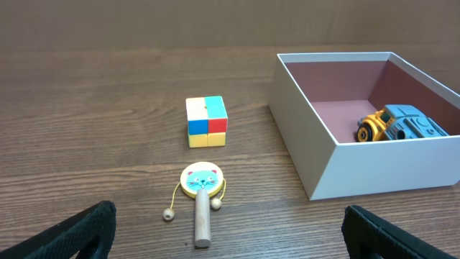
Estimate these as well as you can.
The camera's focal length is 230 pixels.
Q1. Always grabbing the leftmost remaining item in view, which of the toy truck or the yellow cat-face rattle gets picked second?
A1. the toy truck

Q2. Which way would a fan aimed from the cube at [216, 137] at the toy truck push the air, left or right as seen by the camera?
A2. right

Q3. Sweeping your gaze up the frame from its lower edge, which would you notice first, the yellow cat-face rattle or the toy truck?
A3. the yellow cat-face rattle

